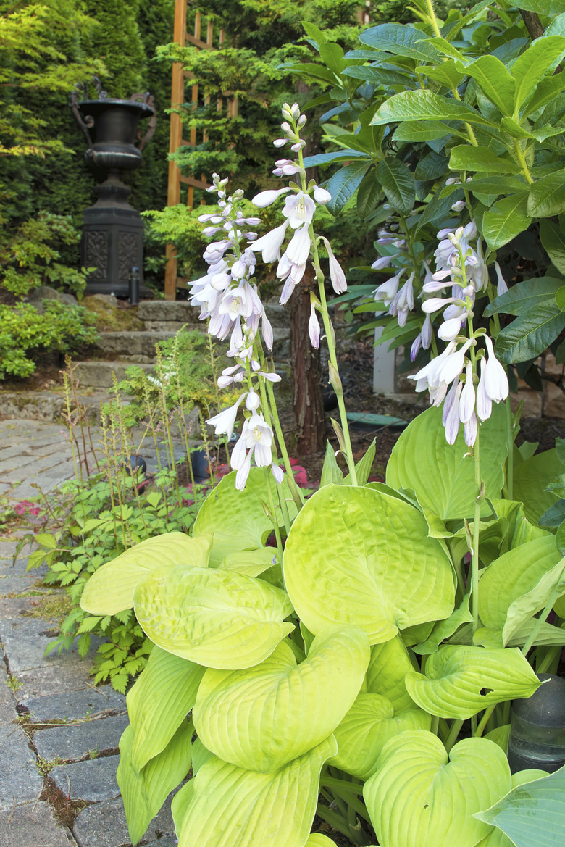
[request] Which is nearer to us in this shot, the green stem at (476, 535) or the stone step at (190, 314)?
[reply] the green stem
